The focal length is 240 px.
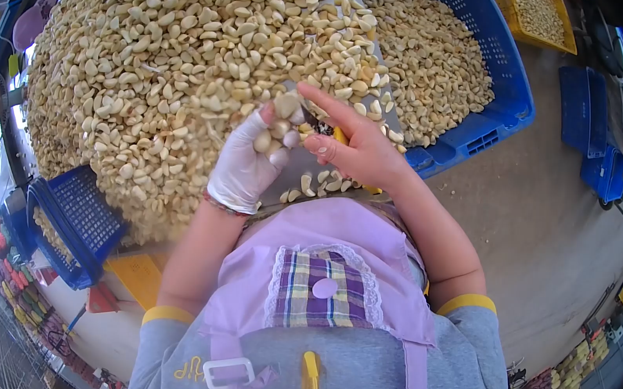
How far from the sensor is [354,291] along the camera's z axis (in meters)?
0.178

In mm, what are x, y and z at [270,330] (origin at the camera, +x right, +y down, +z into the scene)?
(-32, 111, 172)

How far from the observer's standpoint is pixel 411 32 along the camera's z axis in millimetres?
428

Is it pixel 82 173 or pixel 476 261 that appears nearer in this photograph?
pixel 476 261

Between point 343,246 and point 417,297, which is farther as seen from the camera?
point 343,246

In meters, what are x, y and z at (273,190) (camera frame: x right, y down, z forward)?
(-0.070, -0.007, 0.440)

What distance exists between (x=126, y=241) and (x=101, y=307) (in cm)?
258.0

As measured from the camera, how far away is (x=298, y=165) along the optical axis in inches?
16.95

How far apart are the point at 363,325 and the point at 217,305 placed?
128mm

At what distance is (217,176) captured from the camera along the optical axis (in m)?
0.265

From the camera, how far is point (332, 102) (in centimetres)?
23.1

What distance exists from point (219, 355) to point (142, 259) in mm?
1235

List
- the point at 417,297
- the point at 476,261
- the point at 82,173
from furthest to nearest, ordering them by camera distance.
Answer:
1. the point at 82,173
2. the point at 476,261
3. the point at 417,297

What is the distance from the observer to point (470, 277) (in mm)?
269

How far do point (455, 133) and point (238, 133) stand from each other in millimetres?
478

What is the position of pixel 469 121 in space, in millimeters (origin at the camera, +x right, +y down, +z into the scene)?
(392, -186, 484)

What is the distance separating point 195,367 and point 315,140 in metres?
0.237

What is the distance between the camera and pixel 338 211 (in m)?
0.282

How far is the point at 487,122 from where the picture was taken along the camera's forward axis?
1.404ft

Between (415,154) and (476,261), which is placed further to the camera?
(415,154)

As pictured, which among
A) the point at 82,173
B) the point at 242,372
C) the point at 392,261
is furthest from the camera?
the point at 82,173

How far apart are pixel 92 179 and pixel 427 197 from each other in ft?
1.916

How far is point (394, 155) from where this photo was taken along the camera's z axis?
24.2 cm
